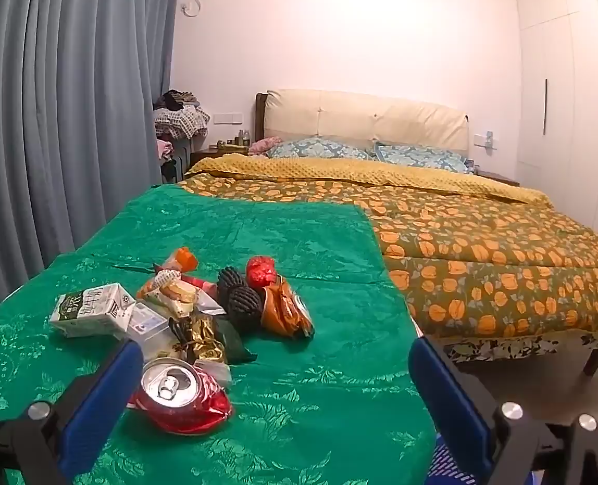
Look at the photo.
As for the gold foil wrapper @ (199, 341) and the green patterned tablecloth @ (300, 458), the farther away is the gold foil wrapper.
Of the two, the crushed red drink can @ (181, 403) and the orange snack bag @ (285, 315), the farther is the orange snack bag.
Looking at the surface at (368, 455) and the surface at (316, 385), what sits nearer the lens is the surface at (368, 455).
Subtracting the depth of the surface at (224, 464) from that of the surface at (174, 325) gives 10.5 centimeters.
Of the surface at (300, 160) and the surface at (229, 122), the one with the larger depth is the surface at (229, 122).
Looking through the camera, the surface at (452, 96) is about 228.7 centimeters away.
